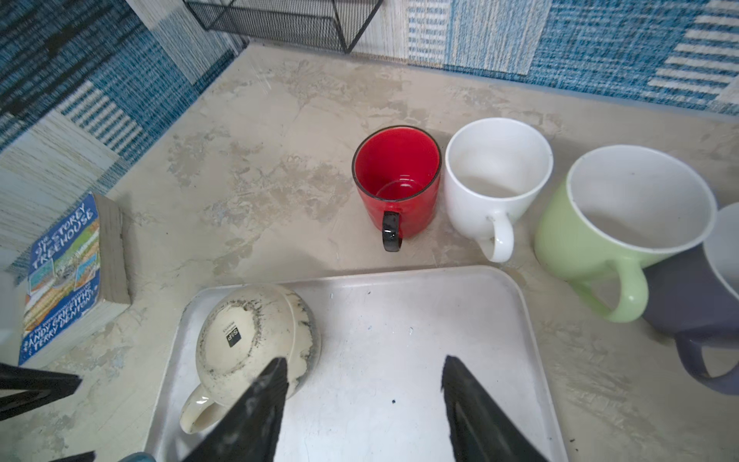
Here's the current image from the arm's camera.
Q1. If every pixel's x is replaced by image width minus x, does the green mug at (632,209) then sit to the right or left of the red mug at (396,164)?
A1. left

Q2. If I exchange the positions of the beige mug at (260,324) and the green mug at (632,209), which way does the green mug at (632,209) travel in this photo, left or right?
A2. left

Q3. To reach the white mug at (499,162) from the image centre, should the gripper move away from or towards the image's left edge?
A3. away from

